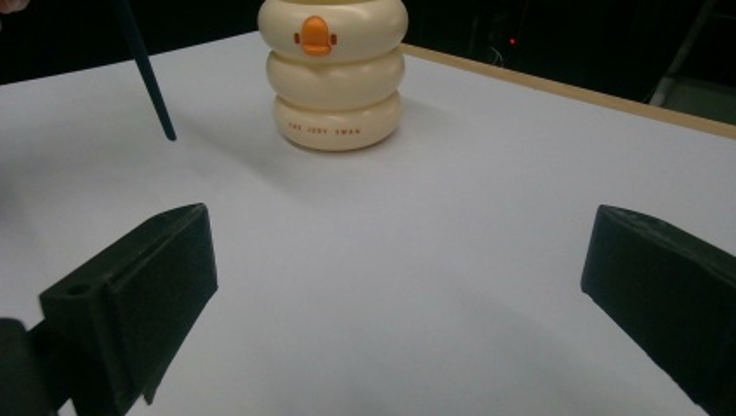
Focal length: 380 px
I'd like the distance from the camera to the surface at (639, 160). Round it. 0.27 m
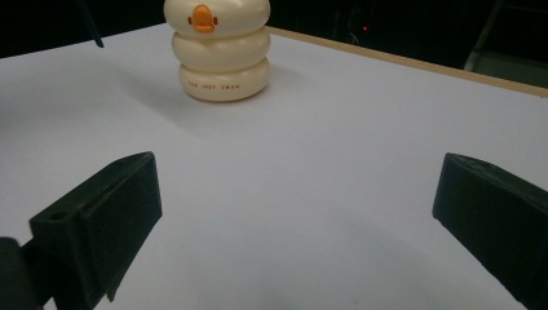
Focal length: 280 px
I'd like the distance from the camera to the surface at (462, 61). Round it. 1.35 m
